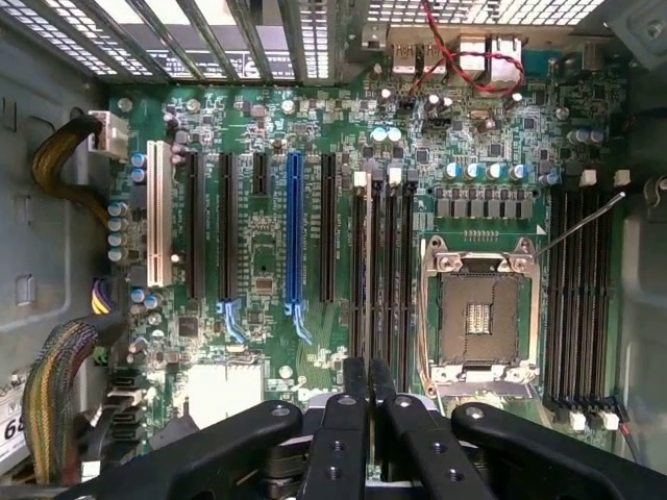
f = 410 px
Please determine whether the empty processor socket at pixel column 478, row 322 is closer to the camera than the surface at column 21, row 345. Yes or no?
No

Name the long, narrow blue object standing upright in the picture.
It is an expansion card slot on a circuit board.

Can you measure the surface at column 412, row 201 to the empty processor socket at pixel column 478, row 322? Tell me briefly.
It comes to 0.087 metres.

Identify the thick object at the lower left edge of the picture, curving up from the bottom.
It is a bundle of multicolored cables in a mesh sleeve.

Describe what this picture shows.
A black robotic gripper reaches over a green computer motherboard with card slots, memory slots and a processor socket, mounted inside a metal case.

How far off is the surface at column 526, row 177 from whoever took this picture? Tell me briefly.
0.253 metres.

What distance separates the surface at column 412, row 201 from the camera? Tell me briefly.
I'd estimate 0.249 metres.

